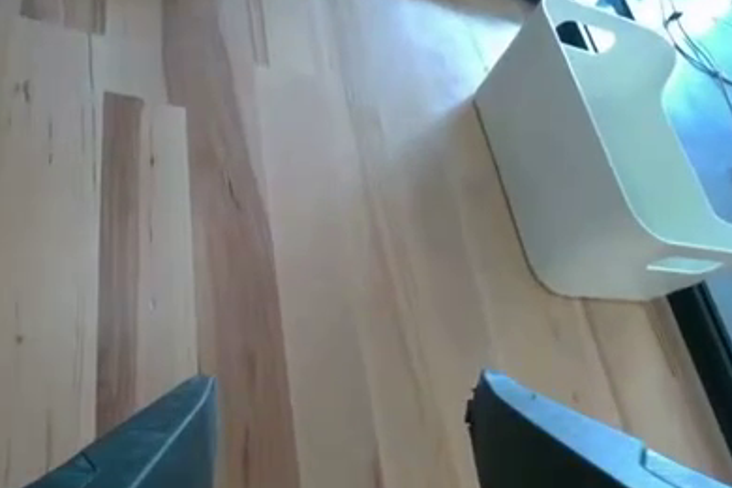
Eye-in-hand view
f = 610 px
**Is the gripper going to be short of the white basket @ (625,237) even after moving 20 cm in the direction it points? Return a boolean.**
true

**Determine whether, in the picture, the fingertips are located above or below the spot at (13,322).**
below

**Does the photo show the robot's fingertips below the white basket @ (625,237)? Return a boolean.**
true

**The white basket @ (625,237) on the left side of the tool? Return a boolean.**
false

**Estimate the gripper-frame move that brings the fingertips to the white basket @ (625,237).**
right 17.7 cm, down 3.3 cm, forward 23.7 cm

